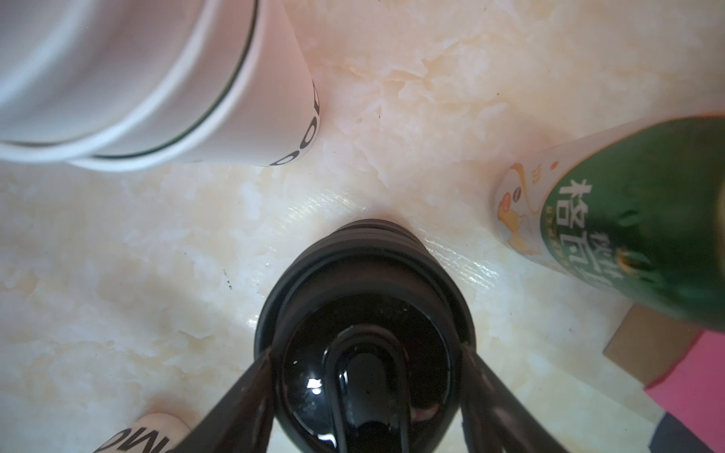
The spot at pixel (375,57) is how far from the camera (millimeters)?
Estimated at 170 mm.
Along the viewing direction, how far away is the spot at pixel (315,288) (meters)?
0.091 m or so.
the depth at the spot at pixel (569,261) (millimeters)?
105 mm, roughly.
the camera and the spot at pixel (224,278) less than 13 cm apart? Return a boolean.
false
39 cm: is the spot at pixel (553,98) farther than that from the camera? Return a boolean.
false
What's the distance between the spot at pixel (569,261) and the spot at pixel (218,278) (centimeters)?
Just about 21.1 cm.
